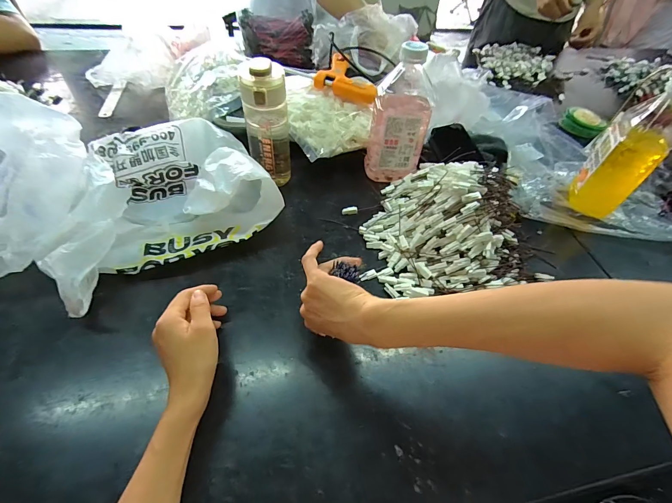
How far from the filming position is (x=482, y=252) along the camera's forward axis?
45.5 cm

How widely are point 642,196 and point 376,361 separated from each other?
65.7cm

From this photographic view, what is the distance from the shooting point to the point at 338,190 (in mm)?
611

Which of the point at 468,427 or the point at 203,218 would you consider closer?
the point at 468,427

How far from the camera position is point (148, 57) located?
0.795 m

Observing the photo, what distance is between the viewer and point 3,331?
1.328 ft

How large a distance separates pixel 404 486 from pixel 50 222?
0.517 meters

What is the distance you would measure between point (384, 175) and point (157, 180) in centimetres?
39.1

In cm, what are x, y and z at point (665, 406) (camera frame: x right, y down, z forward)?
(20.1, 9.5, 20.2)

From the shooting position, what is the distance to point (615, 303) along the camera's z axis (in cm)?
22.2

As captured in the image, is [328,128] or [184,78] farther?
[184,78]

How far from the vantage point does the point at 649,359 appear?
0.673 ft

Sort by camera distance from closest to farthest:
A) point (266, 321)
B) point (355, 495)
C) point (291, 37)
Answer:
point (355, 495) → point (266, 321) → point (291, 37)

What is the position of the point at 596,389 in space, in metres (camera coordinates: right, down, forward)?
(0.299, 0.159, 0.379)

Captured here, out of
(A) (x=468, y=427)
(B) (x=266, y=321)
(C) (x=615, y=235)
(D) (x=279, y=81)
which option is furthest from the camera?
(C) (x=615, y=235)

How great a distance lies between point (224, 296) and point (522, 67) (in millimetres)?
1156

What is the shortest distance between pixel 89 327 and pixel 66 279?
0.263 ft

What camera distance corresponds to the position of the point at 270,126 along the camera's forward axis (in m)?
0.512

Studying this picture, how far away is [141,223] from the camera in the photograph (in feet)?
1.603

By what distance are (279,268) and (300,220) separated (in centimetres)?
11.1

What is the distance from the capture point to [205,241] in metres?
0.478

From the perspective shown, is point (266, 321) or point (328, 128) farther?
point (328, 128)

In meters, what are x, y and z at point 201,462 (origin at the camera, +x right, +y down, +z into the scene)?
(-0.132, 0.207, 0.324)
